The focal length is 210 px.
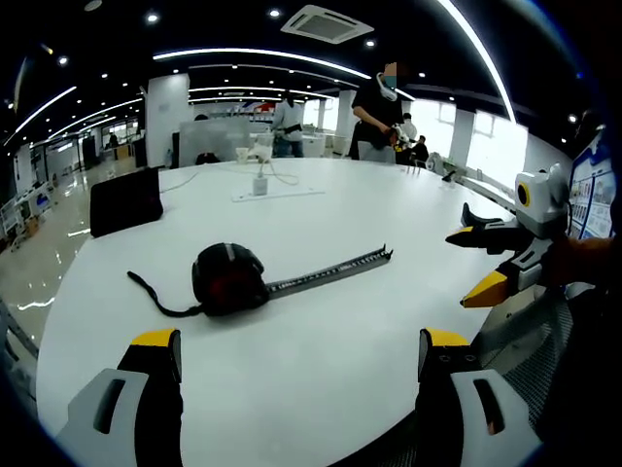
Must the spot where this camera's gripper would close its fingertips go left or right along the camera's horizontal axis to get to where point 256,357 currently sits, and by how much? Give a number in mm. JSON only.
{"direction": "left", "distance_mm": 58}

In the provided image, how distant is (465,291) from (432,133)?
5.98 meters

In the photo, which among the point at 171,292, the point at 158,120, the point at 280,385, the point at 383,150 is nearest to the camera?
the point at 280,385

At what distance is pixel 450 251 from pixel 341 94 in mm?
6906

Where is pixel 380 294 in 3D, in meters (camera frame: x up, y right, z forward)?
(-0.090, 0.118, 0.296)

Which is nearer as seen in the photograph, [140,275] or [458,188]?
[140,275]

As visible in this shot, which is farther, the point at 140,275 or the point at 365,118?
the point at 365,118

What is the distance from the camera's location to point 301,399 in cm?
16.0

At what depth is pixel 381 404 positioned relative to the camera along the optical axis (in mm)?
151

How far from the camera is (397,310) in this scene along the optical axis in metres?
0.27

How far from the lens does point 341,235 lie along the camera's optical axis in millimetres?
442

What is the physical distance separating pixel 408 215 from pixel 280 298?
19.83 inches

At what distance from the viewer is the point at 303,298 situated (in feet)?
0.93

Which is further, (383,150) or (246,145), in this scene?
(383,150)

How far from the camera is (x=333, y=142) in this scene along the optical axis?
228.89 inches

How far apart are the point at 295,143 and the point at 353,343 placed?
327.4 cm

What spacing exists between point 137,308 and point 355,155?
1.67 m

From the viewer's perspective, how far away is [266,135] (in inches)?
38.00

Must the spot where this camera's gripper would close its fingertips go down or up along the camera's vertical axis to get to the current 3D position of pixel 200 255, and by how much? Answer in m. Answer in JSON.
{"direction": "up", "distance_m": 0.037}

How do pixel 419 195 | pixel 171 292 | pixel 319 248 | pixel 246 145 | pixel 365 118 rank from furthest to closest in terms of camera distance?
1. pixel 365 118
2. pixel 246 145
3. pixel 419 195
4. pixel 319 248
5. pixel 171 292

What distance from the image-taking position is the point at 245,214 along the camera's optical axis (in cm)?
49.1

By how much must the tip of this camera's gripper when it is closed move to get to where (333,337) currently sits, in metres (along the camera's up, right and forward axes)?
(-0.065, 0.032, 0.114)

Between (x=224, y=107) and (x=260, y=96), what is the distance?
3.977 ft

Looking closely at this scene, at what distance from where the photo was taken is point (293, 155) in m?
3.20

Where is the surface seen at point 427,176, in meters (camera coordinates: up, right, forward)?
(0.475, 0.964, 1.361)

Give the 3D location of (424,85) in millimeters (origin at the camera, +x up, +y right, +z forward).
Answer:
(3956, 3115, 3558)

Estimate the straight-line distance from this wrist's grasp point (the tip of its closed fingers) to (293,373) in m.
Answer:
0.11
